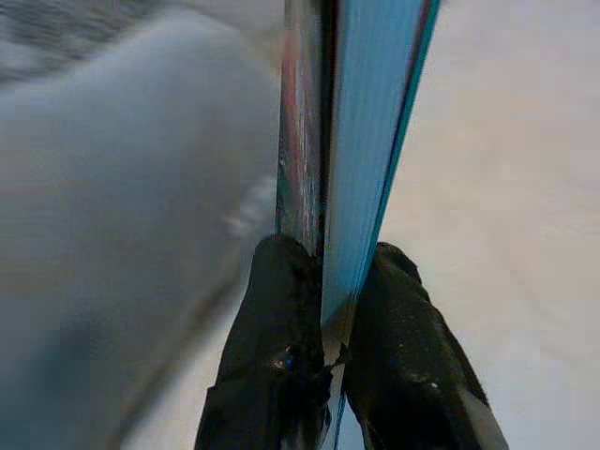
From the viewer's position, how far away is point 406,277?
0.236 ft

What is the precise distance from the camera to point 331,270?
6.7 cm

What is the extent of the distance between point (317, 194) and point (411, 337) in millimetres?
30

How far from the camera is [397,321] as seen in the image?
2.50 inches

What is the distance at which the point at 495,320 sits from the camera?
11.01 inches

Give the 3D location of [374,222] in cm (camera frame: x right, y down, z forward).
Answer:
(1.2, 0.0, 6.2)

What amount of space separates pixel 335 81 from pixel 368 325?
0.041 meters

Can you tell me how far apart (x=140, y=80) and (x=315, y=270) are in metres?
0.284

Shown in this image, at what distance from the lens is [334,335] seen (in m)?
0.075

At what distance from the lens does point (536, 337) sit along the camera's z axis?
264mm

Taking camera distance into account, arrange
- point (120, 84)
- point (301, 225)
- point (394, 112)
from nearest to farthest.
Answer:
point (394, 112) → point (301, 225) → point (120, 84)

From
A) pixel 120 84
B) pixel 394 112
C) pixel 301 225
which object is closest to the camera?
pixel 394 112

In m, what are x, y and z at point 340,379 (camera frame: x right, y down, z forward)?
(0.008, 0.031, 0.075)

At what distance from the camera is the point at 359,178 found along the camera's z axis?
0.192 feet

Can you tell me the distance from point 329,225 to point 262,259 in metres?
0.022

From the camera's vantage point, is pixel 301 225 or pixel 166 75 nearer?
pixel 301 225

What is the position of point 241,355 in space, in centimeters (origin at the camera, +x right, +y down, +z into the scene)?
(-0.9, 2.1, 6.0)

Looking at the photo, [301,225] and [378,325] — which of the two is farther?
[301,225]

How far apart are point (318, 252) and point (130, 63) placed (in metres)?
0.300

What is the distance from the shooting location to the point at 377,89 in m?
0.054

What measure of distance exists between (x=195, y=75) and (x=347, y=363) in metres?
0.302

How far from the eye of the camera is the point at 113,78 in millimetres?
289
